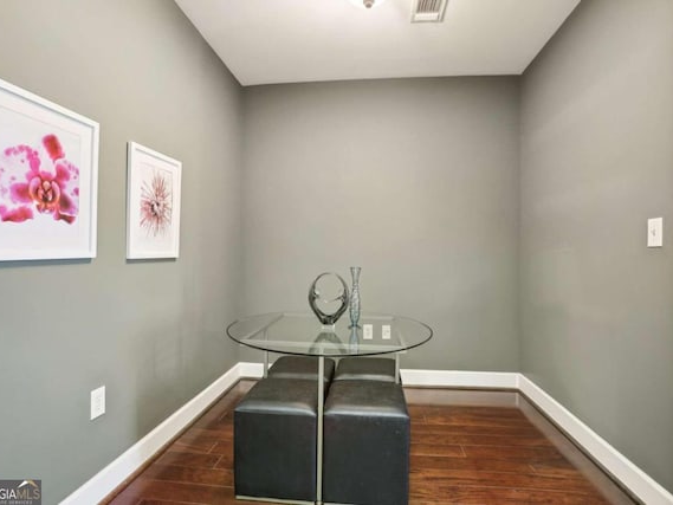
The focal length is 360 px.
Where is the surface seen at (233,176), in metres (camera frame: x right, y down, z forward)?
(-0.86, -0.63, 3.01)

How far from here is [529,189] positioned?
277 cm

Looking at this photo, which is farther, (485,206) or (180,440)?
(485,206)

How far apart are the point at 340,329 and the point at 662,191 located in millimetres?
1624

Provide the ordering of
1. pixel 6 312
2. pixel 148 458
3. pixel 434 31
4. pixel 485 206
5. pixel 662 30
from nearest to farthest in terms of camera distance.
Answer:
pixel 6 312
pixel 662 30
pixel 148 458
pixel 434 31
pixel 485 206

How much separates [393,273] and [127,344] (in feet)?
6.54

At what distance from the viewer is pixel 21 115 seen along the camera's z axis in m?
1.23

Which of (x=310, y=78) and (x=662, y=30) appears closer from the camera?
(x=662, y=30)

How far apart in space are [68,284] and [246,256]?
70.7 inches

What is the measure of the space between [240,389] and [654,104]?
3.15 meters

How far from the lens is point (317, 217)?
3.12 m

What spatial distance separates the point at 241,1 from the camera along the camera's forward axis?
2.08 metres

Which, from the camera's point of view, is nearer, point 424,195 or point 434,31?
point 434,31

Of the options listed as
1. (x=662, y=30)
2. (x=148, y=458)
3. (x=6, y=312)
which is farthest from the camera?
(x=148, y=458)

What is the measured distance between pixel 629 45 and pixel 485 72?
4.30ft

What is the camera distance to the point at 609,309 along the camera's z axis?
1.82 metres

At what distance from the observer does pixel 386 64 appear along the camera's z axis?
275cm

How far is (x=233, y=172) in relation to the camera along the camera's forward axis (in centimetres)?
301

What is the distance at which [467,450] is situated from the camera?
201 centimetres

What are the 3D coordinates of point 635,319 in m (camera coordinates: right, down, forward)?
(1.40, 0.32, 1.63)

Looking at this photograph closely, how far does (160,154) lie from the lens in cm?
199

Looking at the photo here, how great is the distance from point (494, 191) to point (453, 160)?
0.43 meters

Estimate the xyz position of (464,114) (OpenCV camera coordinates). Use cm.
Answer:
(107, -116, 297)
